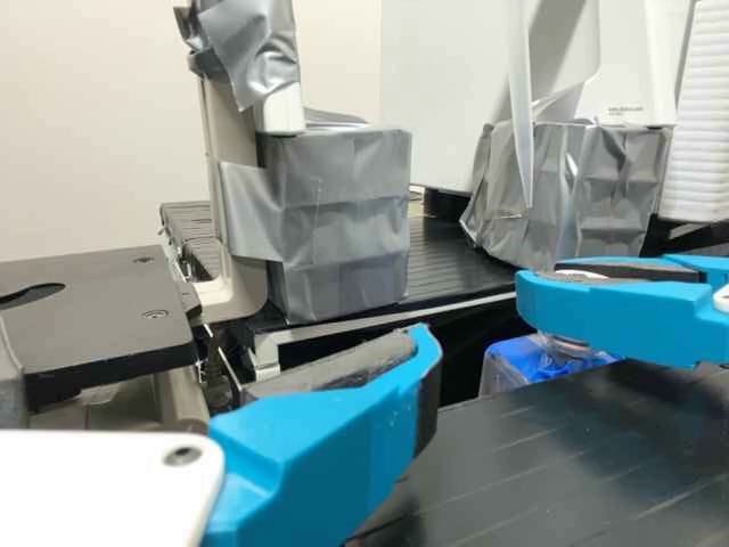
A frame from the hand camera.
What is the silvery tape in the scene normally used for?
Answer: Sealing, wrapping or patching things
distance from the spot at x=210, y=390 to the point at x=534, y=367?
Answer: 224 mm
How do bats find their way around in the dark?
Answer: Many bats make high-pitched calls and listen for the echoes.
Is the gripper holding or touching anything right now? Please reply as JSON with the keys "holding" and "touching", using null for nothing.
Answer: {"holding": null, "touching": null}
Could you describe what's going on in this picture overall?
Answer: Two bright blue gripper fingers with dark pads reach in over dark, ribbed surfaces. Behind them are bulky shapes wrapped in silver-grey tape, along with white panels and equipment. A plain pale wall fills the background on the left.
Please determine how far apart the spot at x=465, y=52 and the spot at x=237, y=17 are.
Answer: 316 mm
